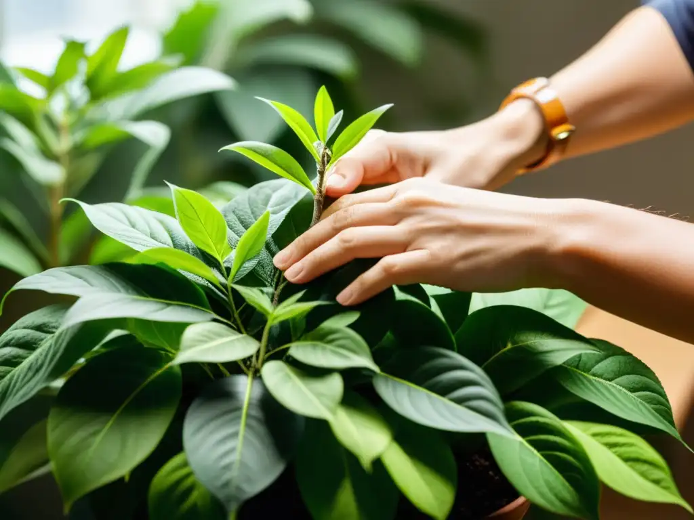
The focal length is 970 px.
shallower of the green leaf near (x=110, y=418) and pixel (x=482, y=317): The green leaf near (x=110, y=418)
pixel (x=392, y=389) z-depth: 592 millimetres
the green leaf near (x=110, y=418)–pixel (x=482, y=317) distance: 256 millimetres
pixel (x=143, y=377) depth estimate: 601 millimetres
